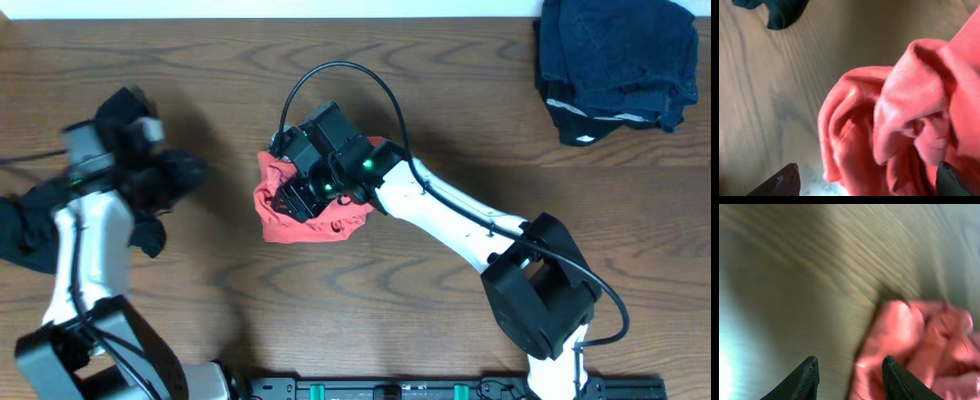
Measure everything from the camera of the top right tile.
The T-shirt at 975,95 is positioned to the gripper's right.
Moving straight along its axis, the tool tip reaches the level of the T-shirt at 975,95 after 0.2in.
